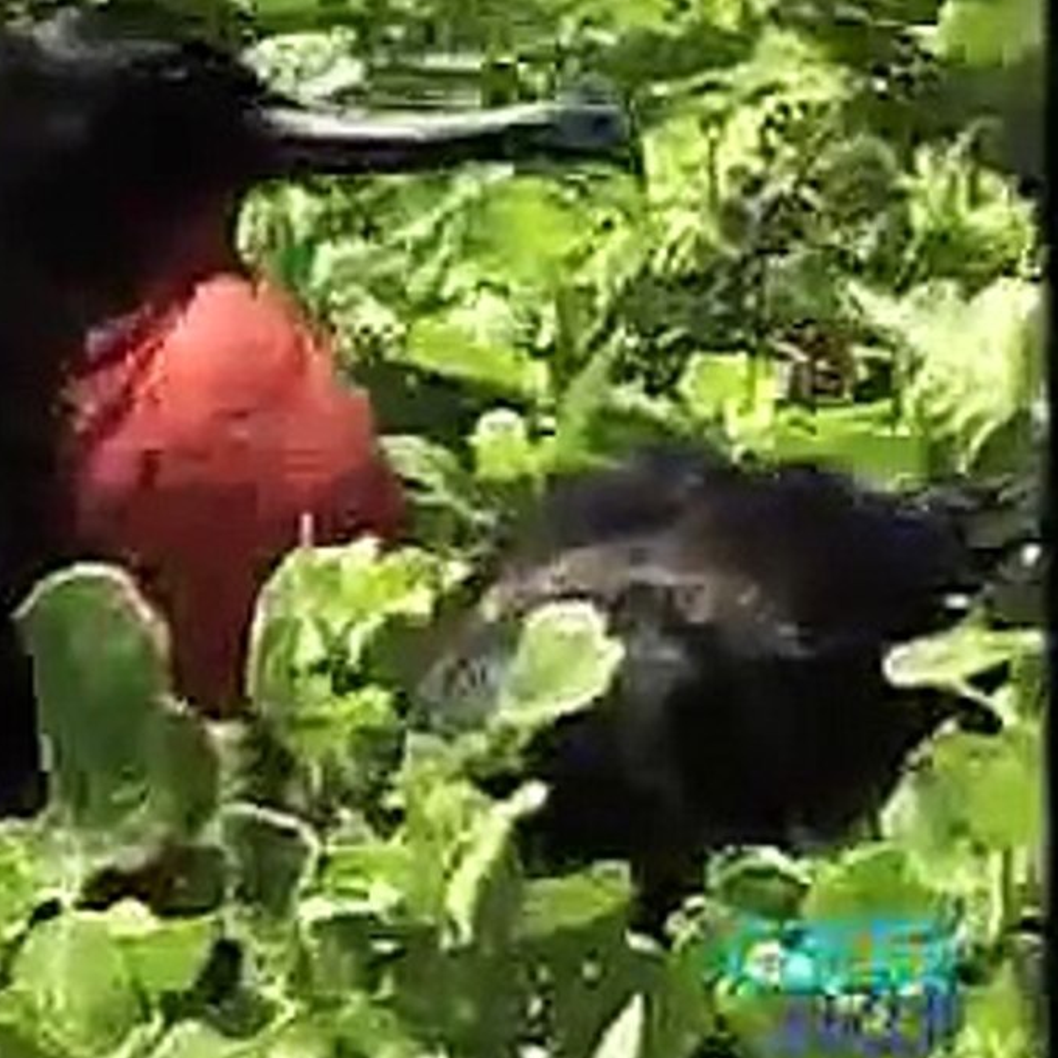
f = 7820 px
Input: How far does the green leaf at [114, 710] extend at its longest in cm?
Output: About 8 cm, I think.
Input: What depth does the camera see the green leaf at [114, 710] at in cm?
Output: The depth is 222 cm.
